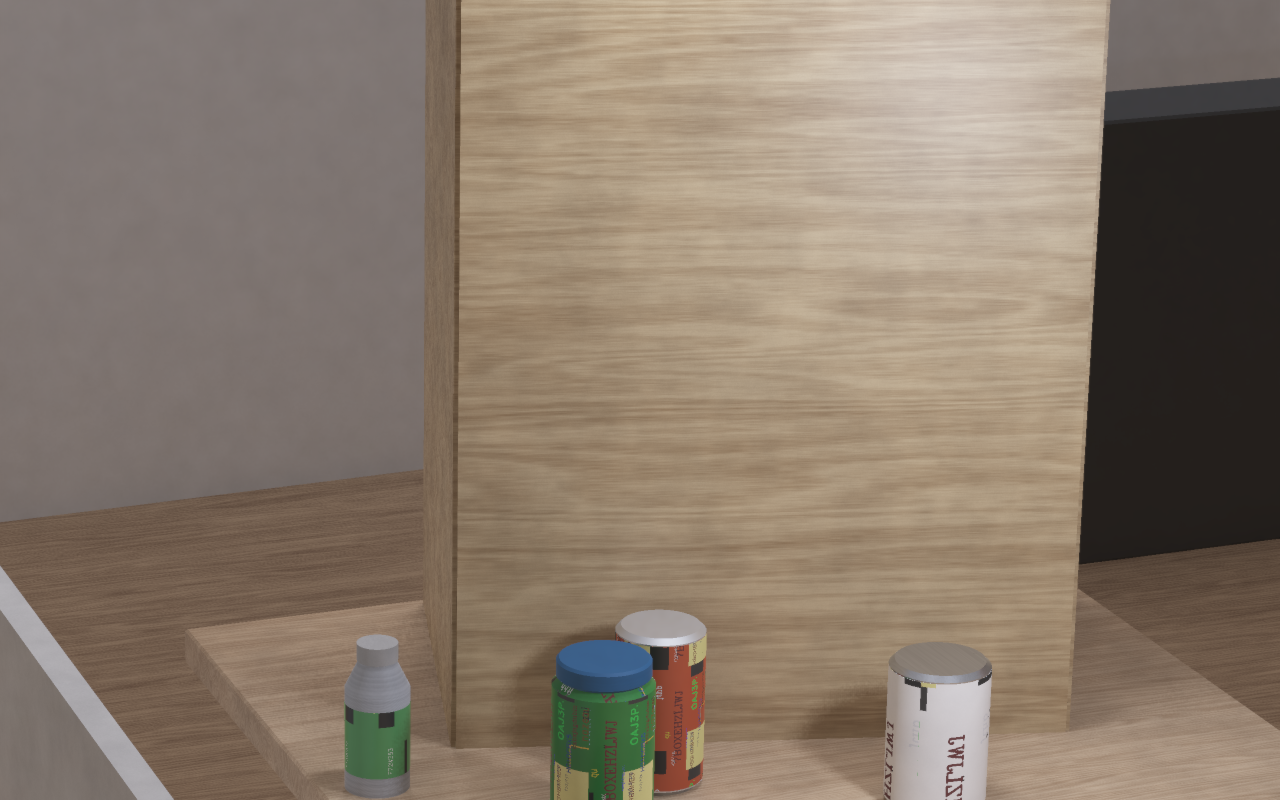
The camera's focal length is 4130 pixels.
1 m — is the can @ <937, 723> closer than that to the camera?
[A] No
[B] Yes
A
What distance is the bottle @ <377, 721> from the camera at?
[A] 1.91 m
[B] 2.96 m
B
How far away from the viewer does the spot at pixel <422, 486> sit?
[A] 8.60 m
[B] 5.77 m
B
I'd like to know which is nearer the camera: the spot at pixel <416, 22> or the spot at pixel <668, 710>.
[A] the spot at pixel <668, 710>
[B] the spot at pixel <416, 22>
A
